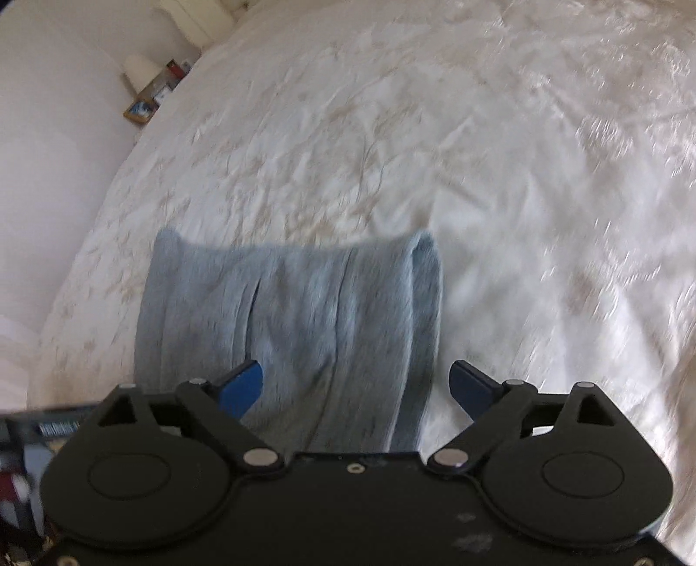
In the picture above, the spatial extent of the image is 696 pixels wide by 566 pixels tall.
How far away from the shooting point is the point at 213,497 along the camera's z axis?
0.043 meters

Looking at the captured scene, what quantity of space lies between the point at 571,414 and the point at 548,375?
89mm

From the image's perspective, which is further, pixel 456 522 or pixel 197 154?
pixel 197 154

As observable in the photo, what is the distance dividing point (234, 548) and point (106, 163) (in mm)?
1865

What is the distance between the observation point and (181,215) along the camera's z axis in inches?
13.66

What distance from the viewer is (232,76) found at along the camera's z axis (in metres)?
0.596

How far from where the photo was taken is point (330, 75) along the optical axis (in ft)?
1.078

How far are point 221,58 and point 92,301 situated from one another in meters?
0.895

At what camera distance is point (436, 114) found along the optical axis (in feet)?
0.765

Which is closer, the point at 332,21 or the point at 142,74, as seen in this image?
the point at 332,21

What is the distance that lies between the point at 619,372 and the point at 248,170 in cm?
35.2

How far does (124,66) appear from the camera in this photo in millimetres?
1141

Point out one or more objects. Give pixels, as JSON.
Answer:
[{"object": "bedspread", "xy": [478, 152]}, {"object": "white wall", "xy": [57, 152]}, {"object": "pants", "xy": [296, 304]}]

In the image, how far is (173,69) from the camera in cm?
127.3

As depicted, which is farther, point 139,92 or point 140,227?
point 139,92

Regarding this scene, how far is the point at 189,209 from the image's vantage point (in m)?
0.343

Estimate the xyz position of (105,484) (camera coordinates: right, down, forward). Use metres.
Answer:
(-0.045, 0.036, 0.038)

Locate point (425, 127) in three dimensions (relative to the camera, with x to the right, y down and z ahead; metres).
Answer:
(0.061, -0.132, 0.232)
